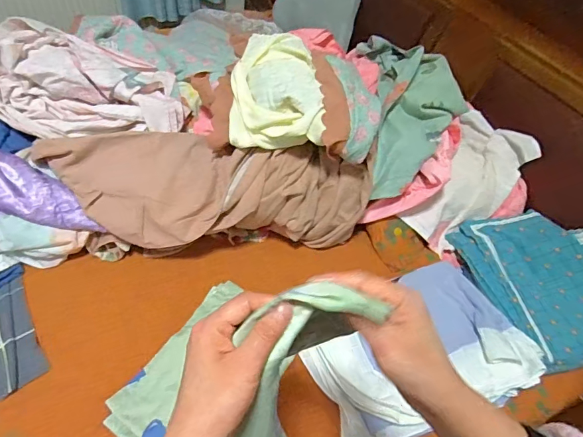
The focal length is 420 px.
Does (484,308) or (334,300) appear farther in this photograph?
(484,308)

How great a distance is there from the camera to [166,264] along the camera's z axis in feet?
3.293

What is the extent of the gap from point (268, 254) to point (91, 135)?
1.647 feet

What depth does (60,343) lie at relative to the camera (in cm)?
84.0

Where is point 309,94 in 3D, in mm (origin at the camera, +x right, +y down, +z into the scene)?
(30, -241, 822)

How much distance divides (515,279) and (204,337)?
2.873 feet

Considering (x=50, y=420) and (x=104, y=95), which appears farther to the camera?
(x=104, y=95)

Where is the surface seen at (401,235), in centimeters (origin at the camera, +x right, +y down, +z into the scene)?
(25.5, 3.9, 104.6)

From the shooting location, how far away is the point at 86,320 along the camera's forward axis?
88.0 centimetres

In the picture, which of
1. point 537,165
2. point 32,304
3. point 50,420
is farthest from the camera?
point 537,165

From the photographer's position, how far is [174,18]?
5.722 feet

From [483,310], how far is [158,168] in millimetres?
747

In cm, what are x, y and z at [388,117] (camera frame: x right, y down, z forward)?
(21.4, -23.2, 99.0)

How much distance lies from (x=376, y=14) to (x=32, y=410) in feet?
4.599

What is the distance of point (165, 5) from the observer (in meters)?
1.695

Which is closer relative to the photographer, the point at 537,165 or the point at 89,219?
the point at 89,219

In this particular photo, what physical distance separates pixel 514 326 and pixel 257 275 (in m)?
0.550

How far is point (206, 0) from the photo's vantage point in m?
1.825

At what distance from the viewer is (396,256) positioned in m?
1.038

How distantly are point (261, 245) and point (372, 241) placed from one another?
0.895ft

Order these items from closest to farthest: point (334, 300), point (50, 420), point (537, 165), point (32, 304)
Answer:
point (334, 300)
point (50, 420)
point (32, 304)
point (537, 165)

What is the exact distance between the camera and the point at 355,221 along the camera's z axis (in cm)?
101.3

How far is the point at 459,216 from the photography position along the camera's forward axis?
1.058 meters
